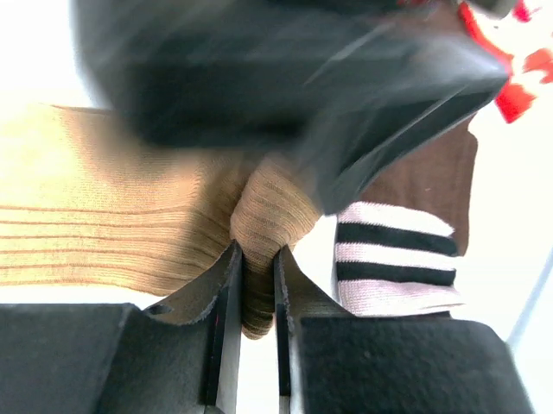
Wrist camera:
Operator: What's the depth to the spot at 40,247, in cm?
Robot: 13.8 centimeters
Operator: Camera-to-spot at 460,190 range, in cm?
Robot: 19.7 centimeters
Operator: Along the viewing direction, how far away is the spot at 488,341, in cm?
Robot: 3.2 centimeters
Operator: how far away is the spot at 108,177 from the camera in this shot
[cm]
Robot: 14.7 centimeters
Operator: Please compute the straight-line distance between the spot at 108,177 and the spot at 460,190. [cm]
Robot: 18.8 centimeters
